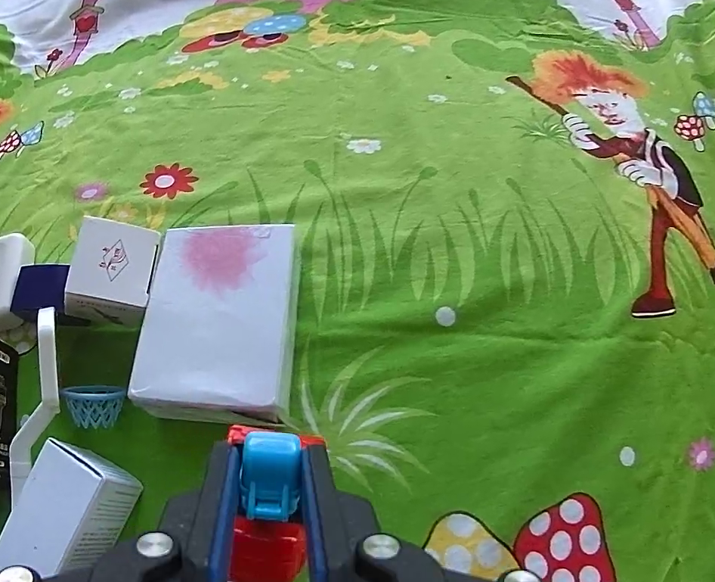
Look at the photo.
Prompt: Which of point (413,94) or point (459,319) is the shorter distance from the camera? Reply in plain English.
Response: Between point (413,94) and point (459,319), the one closer to the camera is point (459,319).

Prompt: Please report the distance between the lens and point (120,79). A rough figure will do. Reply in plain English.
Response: Looking through the camera, point (120,79) is about 34 cm away.

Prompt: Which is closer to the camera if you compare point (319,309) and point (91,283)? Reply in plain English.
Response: Between point (319,309) and point (91,283), the one more in the foreground is point (91,283).

